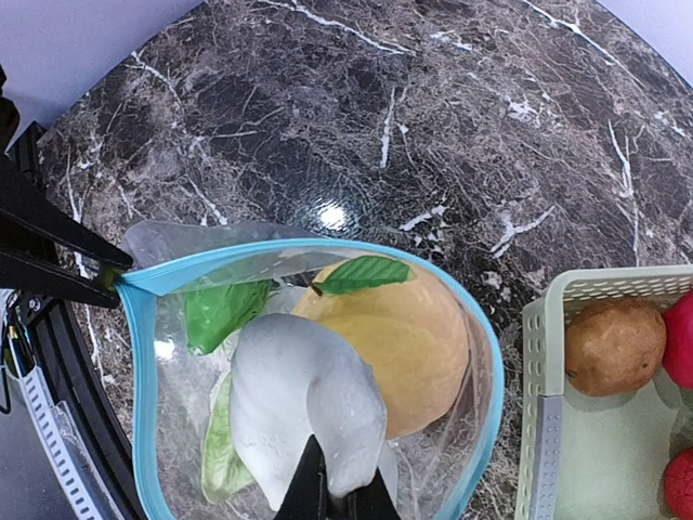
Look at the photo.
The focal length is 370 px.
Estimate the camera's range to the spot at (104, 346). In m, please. 0.294 metres
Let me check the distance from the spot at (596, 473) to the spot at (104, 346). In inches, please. 17.1 inches
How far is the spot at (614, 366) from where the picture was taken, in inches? 7.0 inches
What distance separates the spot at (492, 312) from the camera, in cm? 25.2 centimetres
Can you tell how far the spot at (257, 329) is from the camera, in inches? 4.0 inches
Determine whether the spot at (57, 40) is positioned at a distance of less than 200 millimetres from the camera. No
